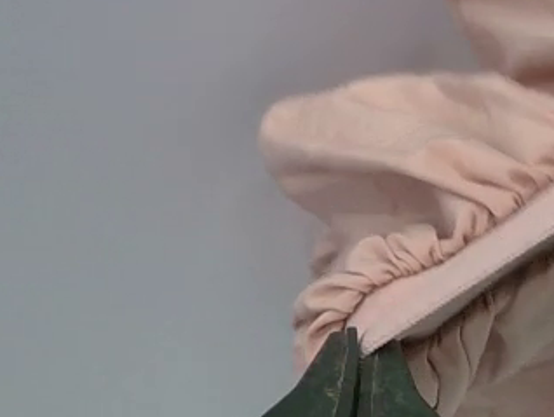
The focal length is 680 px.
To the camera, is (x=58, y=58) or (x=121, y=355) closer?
(x=58, y=58)

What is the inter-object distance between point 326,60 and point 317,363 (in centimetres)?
22.1

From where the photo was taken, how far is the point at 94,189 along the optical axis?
324mm

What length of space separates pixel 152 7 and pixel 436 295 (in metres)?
0.20

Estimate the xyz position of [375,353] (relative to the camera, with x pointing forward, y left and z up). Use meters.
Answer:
(0.126, -0.019, -0.027)

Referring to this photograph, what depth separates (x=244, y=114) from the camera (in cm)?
32.4

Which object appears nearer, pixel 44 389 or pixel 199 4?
pixel 199 4

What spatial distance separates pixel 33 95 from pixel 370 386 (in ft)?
0.75

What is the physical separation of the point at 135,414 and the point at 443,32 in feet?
0.90

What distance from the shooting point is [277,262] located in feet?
1.23

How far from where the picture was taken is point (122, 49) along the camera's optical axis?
0.29 meters

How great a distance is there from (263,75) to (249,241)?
0.296ft

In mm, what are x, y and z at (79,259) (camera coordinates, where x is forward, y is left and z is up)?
(340, 92, -25)

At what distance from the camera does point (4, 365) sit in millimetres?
362

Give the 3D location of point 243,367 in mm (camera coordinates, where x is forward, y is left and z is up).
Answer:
(412, 20, -95)

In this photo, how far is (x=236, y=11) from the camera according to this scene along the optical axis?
0.30m

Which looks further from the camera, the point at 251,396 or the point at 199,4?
the point at 251,396

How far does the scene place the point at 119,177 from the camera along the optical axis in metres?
0.32

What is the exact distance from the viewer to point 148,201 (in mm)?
334

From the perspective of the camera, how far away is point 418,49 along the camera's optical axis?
329 millimetres

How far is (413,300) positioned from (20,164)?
21.9 centimetres
